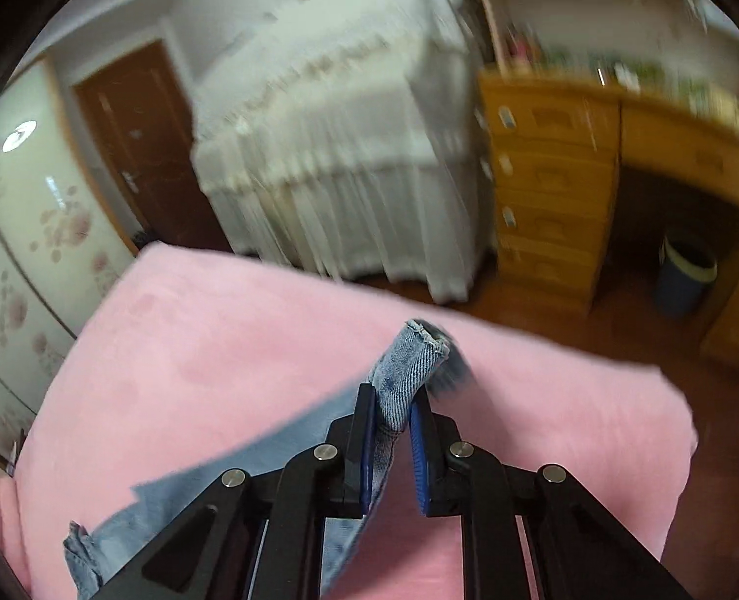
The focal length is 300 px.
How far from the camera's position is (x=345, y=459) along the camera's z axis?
73mm

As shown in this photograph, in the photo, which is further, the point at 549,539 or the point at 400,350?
the point at 400,350

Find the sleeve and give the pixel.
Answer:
[205, 477]

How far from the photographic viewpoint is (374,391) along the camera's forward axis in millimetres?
111

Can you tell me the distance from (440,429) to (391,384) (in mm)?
30

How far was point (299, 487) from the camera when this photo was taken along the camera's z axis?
0.198 feet

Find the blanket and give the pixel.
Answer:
(205, 350)

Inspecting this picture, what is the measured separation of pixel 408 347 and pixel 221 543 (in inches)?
3.58

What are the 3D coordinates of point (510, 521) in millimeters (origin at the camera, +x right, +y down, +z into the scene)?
(30, 47, 46)

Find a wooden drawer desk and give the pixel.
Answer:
(550,188)

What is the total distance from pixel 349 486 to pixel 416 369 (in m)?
0.05

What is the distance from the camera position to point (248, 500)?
5.8 centimetres

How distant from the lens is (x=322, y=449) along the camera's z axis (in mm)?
76

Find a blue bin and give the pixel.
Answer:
[686,272]

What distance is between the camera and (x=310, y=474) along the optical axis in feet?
0.21

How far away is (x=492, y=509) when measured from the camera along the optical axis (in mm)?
50

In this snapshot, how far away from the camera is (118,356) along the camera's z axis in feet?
1.13

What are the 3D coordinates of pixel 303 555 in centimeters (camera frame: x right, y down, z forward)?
(-1.3, 4.9, 4.1)

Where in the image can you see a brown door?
(136, 138)
